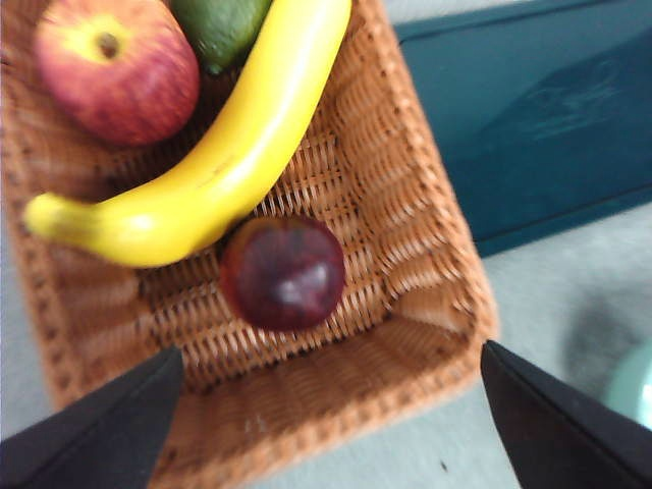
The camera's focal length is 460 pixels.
what's the side-to-side gap from the fingers to the banana at (220, 152) Answer: 57 mm left.
so is the green fruit at (220, 25) left of the tool tip or what Answer: Yes.
alignment move for the apple at (114, 67)? Answer: 96 mm left, 72 mm up.
how far sideways is the plum at (282, 272) from the tool tip Answer: 23 mm left.
In the left-right direction, how far is the wicker basket at (427, 214) from the fingers? Answer: 47 mm right.
How deep is the wicker basket at (427, 214) relative to the fingertips, in the gripper's pointing direction? Answer: 121 mm.
Distance from the jaw tips to the apple at (114, 67) along the approach axis? Answer: 110 mm.
how much further does the gripper need to advance to be level with the green fruit at (220, 25) Answer: 154 mm.
